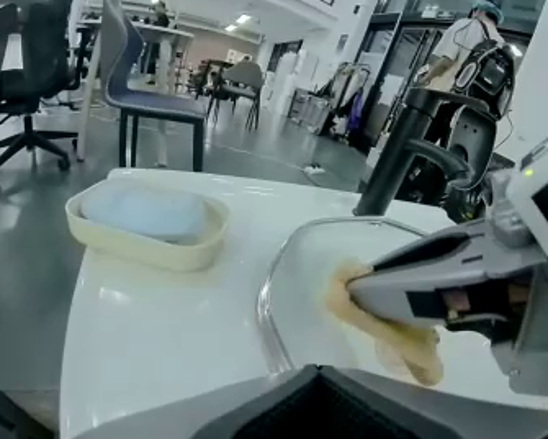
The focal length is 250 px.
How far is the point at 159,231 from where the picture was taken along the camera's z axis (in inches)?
5.86

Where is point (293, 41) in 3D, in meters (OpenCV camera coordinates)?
(0.279, -3.446, 4.309)

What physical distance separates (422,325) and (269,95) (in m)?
4.92

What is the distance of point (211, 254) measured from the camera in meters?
0.16

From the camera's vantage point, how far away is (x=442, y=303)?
0.349ft

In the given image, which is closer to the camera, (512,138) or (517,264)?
(517,264)

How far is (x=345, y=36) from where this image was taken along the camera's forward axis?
3982 millimetres

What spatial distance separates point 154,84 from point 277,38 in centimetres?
416.9

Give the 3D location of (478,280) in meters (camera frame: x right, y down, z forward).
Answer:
(0.093, 0.026, 0.087)

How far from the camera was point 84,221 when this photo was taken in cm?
13.5

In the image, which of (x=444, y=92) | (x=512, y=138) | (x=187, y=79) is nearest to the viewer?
(x=444, y=92)

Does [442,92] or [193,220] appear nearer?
[193,220]

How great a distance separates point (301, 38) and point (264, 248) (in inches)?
215.94

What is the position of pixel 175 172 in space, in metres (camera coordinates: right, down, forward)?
(-0.103, -0.050, 0.256)

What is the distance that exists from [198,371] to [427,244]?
167 millimetres

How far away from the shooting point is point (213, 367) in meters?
0.10

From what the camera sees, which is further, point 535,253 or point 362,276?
point 362,276

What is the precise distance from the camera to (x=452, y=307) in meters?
0.10

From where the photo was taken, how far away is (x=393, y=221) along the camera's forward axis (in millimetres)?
297

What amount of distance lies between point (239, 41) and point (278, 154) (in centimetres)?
333.7

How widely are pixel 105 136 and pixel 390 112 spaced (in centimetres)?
379.2

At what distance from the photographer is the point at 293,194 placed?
0.30m

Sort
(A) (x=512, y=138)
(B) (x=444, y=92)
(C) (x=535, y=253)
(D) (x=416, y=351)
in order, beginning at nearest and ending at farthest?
(C) (x=535, y=253)
(D) (x=416, y=351)
(B) (x=444, y=92)
(A) (x=512, y=138)
